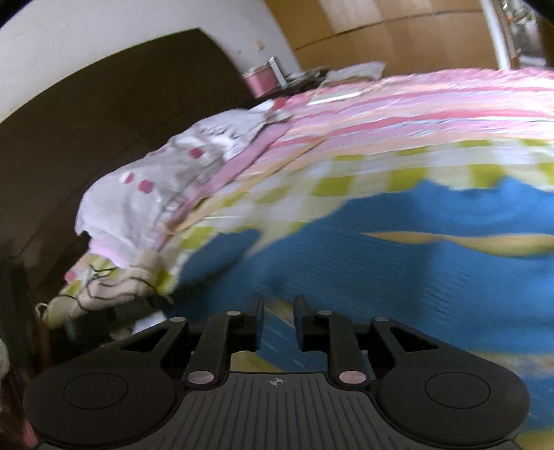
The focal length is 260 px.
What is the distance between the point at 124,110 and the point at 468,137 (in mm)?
1041

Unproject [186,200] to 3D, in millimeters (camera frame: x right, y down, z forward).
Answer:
(-198, -84, 536)

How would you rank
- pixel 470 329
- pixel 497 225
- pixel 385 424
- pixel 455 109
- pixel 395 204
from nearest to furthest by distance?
pixel 385 424 < pixel 470 329 < pixel 497 225 < pixel 395 204 < pixel 455 109

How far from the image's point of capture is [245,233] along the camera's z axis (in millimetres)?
374

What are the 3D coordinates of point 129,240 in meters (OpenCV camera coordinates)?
(-0.288, 0.002, 0.446)

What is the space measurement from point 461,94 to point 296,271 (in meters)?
0.648

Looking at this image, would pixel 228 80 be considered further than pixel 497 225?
Yes

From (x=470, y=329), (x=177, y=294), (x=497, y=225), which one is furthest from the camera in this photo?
(x=177, y=294)

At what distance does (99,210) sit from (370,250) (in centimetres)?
54.3

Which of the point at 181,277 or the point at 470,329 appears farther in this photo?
the point at 181,277

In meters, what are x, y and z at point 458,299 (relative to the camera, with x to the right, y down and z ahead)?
(0.133, 0.044, 0.153)

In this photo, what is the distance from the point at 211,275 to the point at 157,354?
0.252m

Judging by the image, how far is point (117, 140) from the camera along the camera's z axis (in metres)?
0.745

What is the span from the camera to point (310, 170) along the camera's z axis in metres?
0.448

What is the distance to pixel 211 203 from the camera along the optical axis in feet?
1.747

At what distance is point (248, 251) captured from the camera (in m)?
0.320

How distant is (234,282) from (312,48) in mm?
2170

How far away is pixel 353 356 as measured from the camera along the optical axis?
0.210 ft

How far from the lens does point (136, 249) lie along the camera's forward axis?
441mm

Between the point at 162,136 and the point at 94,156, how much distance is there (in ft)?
0.956

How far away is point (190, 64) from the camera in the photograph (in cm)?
96.5

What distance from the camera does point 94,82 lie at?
0.651m

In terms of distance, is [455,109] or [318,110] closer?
[455,109]
